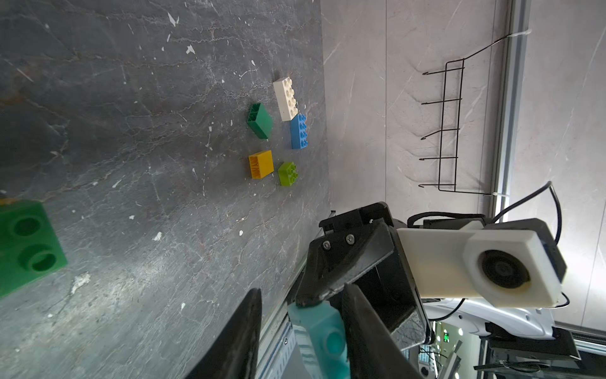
Would you say the yellow brick at pixel (262, 161) sits to the left of the claw?
Answer: yes
Is the gripper located right or left of the green brick at pixel (259, 121) in the camera view?
Answer: right
Straight-line check: does the light blue lego brick at pixel (297, 123) lie more than 20 centimetres from the fingertips?
Answer: yes
Does moving the gripper forward 10 centimetres result in the fingertips stopping short of the green brick at pixel (259, 121)?
Answer: yes
